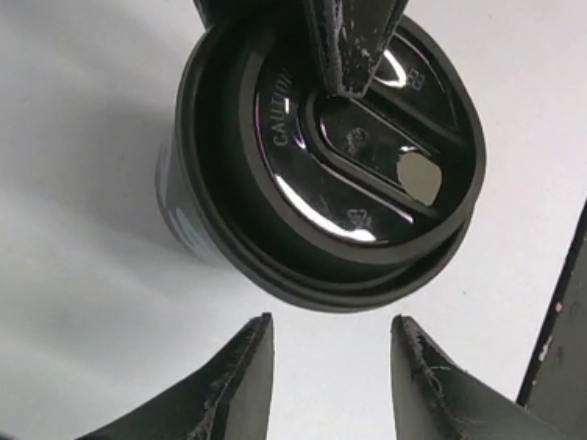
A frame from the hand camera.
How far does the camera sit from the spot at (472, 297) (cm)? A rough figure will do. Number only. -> 30
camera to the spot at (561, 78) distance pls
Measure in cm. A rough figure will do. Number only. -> 34
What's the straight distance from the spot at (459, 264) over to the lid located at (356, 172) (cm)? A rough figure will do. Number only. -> 16
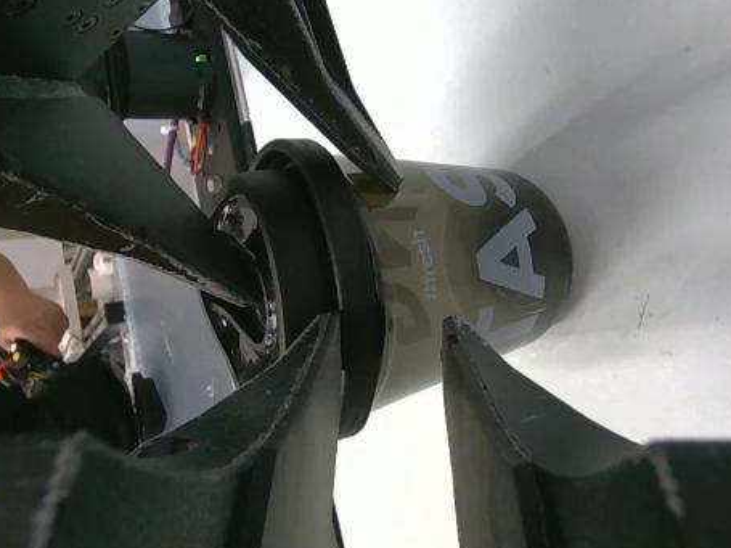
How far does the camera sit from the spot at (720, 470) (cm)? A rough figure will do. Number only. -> 3
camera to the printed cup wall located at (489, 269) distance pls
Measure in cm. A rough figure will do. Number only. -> 19
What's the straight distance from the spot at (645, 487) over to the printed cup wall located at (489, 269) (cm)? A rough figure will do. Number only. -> 15
